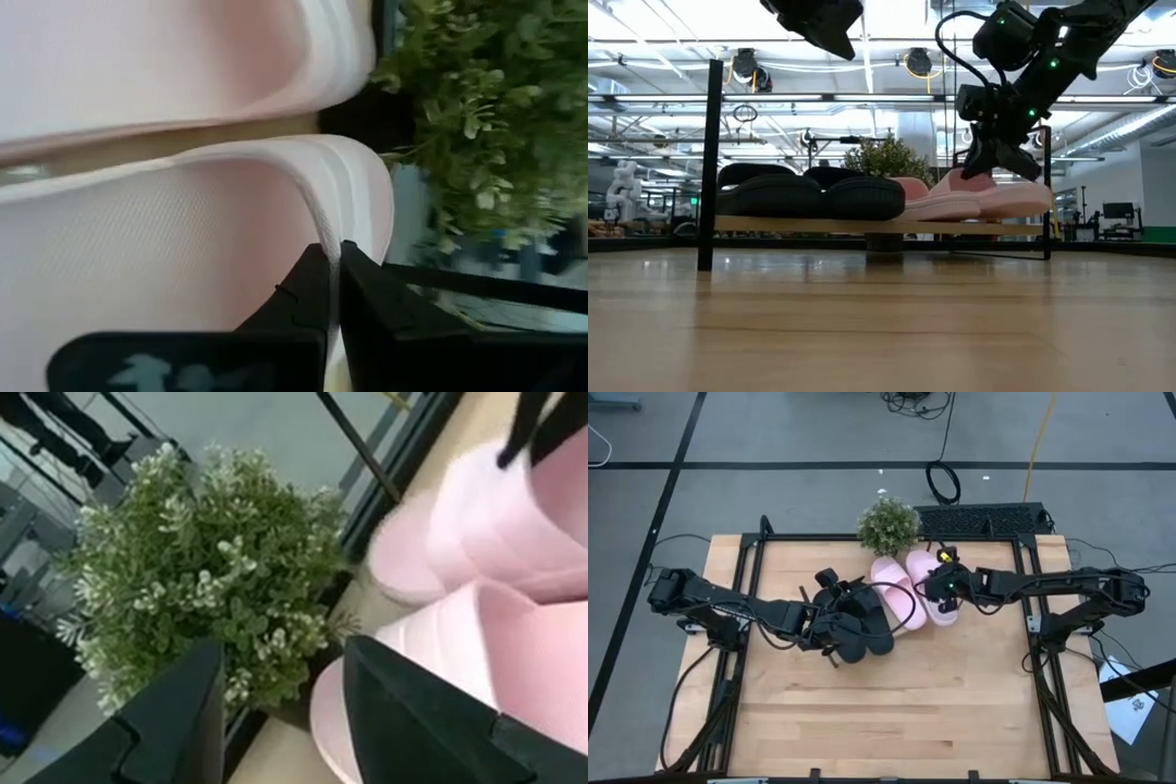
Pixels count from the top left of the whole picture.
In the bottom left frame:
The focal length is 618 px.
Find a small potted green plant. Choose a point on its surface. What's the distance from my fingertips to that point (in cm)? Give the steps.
Where the fingertips would meet: pixel (279, 655), depth ~ 11.0 cm
Small potted green plant: pixel (200, 571), depth ~ 33.4 cm
Ahead = object depth - fingertip depth = 33.4 - 11.0 = 22.4 cm
Right of the fingertips ~ -2.2 cm
Down from the fingertips ~ -0.6 cm
Straight-line distance = sqrt(ahead**2 + right**2 + down**2) = sqrt(22.4**2 + (-2.2)**2 + (-0.6)**2) = 22.5 cm
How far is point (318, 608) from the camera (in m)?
0.330
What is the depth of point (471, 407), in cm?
53.9
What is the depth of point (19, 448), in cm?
289.9
